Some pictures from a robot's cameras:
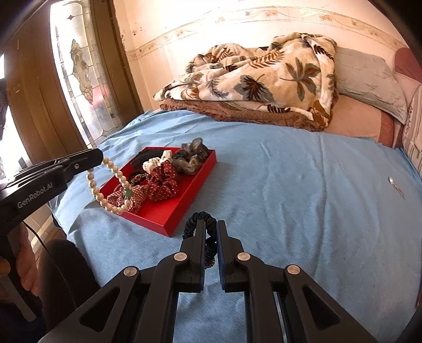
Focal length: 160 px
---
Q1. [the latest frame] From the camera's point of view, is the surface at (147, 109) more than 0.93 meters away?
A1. Yes

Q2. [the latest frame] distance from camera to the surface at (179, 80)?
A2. About 0.728 meters

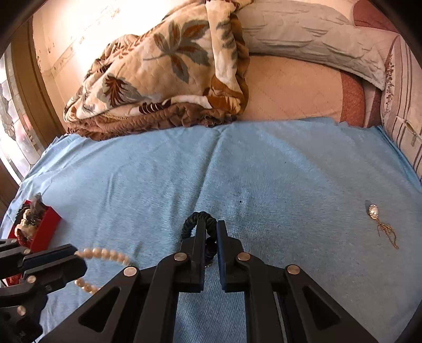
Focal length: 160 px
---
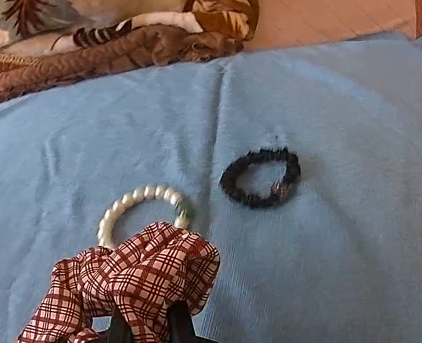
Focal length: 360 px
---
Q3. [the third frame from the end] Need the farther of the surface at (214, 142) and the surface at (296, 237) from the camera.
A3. The surface at (214, 142)

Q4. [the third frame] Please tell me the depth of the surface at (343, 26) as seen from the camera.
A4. About 0.460 meters

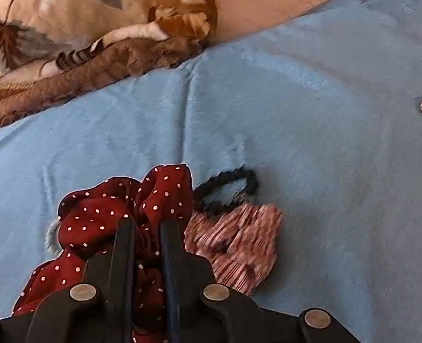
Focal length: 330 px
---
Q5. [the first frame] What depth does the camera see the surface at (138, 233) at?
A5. About 0.278 meters

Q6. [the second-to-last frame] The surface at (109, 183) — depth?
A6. About 0.290 meters

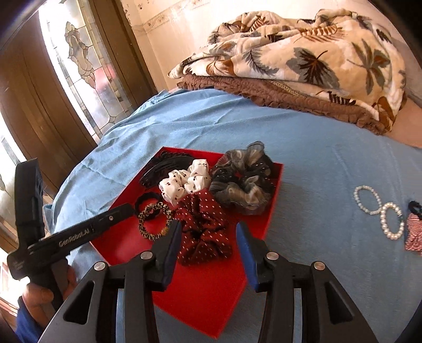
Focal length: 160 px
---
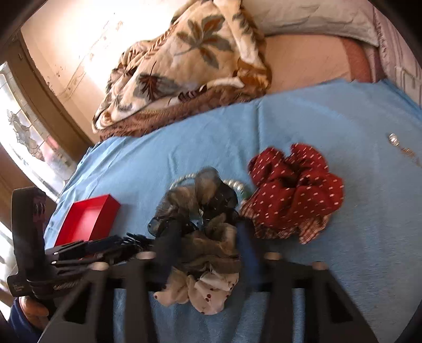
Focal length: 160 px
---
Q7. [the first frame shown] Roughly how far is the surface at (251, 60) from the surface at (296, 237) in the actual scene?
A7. About 0.681 meters

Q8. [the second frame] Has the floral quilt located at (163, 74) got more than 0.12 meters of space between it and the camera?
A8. Yes

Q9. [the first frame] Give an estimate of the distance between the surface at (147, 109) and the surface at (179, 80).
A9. About 0.665 meters

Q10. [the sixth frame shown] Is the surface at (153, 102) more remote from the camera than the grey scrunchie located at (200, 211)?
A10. Yes

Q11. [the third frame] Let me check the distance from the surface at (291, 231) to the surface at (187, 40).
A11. About 0.333 meters

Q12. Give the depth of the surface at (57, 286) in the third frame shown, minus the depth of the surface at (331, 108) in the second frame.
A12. -0.146 meters

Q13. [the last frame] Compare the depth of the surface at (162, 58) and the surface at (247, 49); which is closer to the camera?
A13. The surface at (247, 49)

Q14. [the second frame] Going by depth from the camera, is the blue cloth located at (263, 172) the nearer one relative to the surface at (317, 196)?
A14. No

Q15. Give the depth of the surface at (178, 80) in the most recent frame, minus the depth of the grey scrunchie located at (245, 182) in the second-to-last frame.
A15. 0.140 meters

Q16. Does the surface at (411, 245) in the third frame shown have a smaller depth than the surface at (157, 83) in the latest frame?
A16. Yes

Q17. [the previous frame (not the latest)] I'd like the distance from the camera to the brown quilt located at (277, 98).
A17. About 0.392 meters

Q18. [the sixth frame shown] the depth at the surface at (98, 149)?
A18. About 0.599 meters

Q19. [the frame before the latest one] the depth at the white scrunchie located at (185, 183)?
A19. About 0.242 meters

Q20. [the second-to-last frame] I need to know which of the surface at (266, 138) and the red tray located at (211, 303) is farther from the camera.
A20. The surface at (266, 138)

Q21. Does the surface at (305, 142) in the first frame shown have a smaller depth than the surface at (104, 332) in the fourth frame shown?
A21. No

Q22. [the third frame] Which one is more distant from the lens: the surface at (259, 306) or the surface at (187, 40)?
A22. The surface at (187, 40)

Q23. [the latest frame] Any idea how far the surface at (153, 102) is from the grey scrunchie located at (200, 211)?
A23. About 0.411 meters

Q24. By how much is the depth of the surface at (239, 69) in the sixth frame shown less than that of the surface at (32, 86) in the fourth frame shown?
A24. 0.139 meters

